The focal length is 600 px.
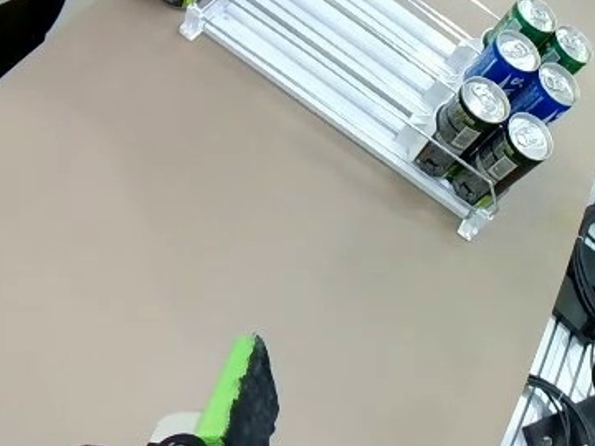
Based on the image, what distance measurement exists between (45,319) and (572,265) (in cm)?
70.2

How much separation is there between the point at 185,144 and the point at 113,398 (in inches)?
9.50

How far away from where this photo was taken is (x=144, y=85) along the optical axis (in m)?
0.569

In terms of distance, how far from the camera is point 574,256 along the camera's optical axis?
814 mm

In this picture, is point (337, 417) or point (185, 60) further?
point (185, 60)

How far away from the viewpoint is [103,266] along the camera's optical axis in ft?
1.616

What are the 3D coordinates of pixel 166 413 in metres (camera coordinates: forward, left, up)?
(0.462, 0.109, -0.154)

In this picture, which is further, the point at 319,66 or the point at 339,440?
the point at 319,66

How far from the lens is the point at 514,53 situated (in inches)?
21.15

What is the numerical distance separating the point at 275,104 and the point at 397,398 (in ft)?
1.026

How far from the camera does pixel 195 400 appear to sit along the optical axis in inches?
18.61

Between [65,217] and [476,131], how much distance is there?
14.85 inches

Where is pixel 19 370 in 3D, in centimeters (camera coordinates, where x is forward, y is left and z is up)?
(43.8, 22.6, -12.0)

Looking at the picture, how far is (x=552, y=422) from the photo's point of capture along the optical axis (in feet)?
2.302

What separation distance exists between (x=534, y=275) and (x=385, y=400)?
23.0 cm

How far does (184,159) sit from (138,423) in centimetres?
24.1

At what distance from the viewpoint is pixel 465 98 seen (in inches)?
20.35

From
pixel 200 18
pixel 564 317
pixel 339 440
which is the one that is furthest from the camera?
pixel 564 317

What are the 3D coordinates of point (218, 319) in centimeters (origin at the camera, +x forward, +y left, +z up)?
(50.4, 6.8, -8.2)

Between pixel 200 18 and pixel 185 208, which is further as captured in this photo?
pixel 200 18

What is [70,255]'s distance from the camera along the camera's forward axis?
48.7 cm

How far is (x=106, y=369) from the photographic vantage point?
1.512 feet

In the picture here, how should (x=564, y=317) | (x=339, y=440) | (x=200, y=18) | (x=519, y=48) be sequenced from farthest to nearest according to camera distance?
(x=564, y=317) → (x=200, y=18) → (x=519, y=48) → (x=339, y=440)
